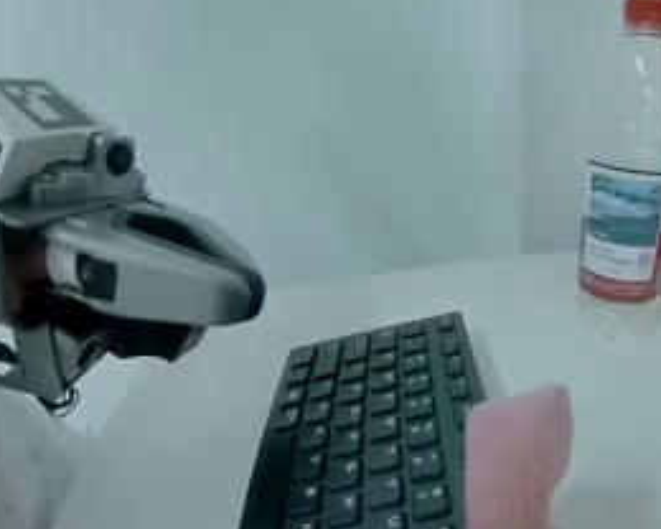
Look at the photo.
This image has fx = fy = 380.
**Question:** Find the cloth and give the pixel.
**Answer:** <522, 469>

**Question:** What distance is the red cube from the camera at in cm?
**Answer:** Red cube not found.

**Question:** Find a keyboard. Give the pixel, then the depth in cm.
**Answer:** <359, 459>, 17.1 centimeters

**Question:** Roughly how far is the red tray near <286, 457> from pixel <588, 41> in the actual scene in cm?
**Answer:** Can't see any red tray.

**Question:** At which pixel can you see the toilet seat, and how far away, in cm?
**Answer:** Not in view.

